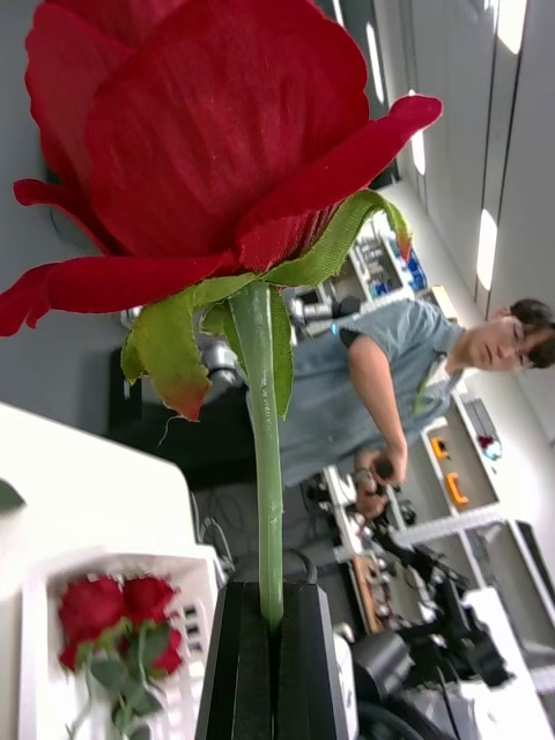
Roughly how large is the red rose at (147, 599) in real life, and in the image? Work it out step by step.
Actual size: about 6.5 cm
Edge pixels: (125, 605), (174, 594)
Size in pixels = sqrt((174 - 125)^2 + (605 - 594)^2) = 50 px
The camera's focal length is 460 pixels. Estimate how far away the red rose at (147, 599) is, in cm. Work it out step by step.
Depth = focal length * actual size / size in pixels = 460 * 6.5 / 50 = 59.8 cm
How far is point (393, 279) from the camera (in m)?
6.534
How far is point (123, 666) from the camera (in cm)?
55.1
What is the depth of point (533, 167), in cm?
374.7
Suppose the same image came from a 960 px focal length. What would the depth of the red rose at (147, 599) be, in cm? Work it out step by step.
Depth = focal length * actual size / size in pixels = 960 * 6.5 / 50 = 124.8 cm
